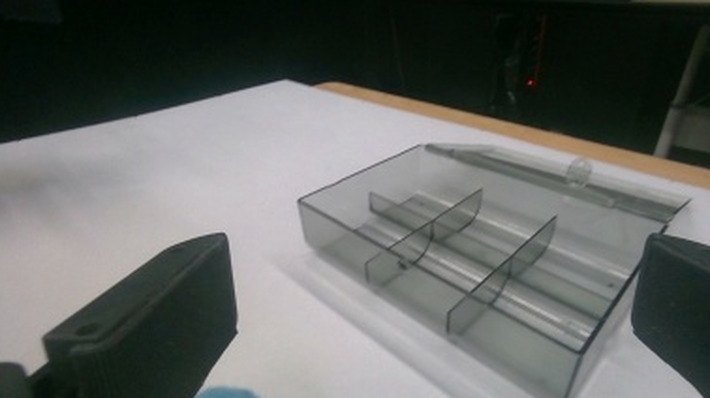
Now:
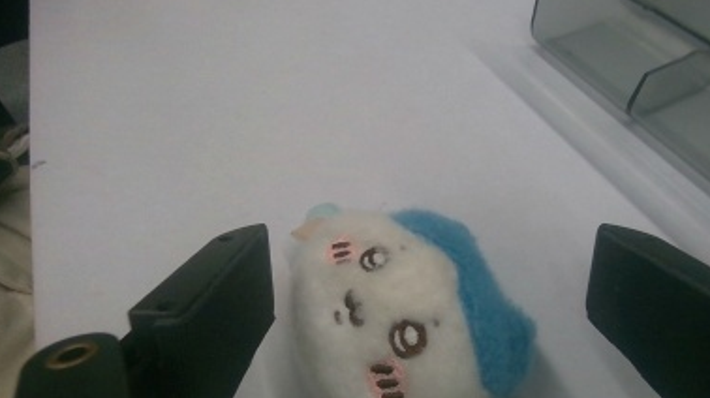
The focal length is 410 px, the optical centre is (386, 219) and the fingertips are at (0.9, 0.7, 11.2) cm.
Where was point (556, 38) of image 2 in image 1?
[326, 246]
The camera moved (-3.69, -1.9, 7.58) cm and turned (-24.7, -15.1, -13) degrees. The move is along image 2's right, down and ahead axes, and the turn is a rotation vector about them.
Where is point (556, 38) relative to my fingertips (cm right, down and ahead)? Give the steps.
In image 1: (326, 246)
Lens distortion: small
Corrected for the turn = (326, 246) rotated by (24.7, 15.1, 13) degrees = (452, 60)
Disparity in x = 452 − 556 = -104 px
Pixels from centre = 452 − 386 = 66 px
Depth = (focal length × move right − pixels from centre × move ahead) / disparity = (410 × (-3.69) − 66 × 7.58) / (-104) = (-1512.9 − 500.28) / (-104) = -2013.18 / (-104) = 19.4 cm
Right of the camera = (x − centre x) × depth / focal length = (556 − 386) × 19.4 / 410 = 8.0 cm
Down from the camera = (y − centre y) × depth / focal length = (38 − 219) × 19.4 / 410 = -8.6 cm
Offset = (right, down, depth) − fingertips = (8.0, -8.6, 19.4) − (0.9, 0.7, 11.2) = (7.1, -9.3, 8.2) cm
Would the fingertips close on that exact spot? no
